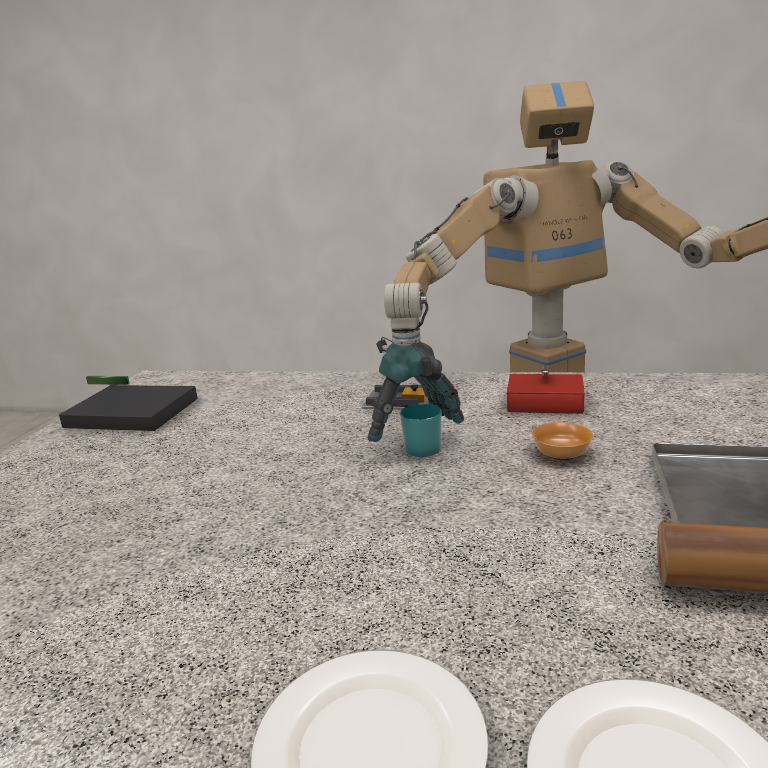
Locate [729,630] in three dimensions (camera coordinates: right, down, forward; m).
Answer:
(0.452, 0.322, 0.834)

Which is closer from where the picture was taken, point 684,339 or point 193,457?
point 193,457

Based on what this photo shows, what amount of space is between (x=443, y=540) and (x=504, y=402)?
61.7cm

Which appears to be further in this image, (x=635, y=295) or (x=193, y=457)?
(x=635, y=295)

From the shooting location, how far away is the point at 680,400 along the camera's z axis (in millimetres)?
1539

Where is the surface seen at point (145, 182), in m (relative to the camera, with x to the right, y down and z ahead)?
(-1.348, -1.139, 3.607)

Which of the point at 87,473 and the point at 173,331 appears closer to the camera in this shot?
the point at 87,473

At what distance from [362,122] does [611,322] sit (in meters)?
1.62

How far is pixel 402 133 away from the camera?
10.450ft

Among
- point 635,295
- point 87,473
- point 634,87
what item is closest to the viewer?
point 87,473

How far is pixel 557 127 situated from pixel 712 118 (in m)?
1.52

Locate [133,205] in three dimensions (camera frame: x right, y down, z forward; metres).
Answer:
(-1.443, -1.028, 3.675)

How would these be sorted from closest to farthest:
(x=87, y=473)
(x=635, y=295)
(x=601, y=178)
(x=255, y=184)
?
(x=87, y=473) < (x=601, y=178) < (x=635, y=295) < (x=255, y=184)

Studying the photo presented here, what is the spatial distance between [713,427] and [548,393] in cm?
35.7

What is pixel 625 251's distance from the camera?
10.279ft

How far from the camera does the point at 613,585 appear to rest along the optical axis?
93.5cm

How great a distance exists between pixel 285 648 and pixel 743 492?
2.731ft

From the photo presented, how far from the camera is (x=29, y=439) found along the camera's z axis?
163.8 cm

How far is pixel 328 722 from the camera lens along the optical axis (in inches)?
29.29

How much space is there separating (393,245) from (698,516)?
2559 mm

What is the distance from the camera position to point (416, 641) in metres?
0.86

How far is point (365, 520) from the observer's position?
1152mm

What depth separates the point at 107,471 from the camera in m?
1.43
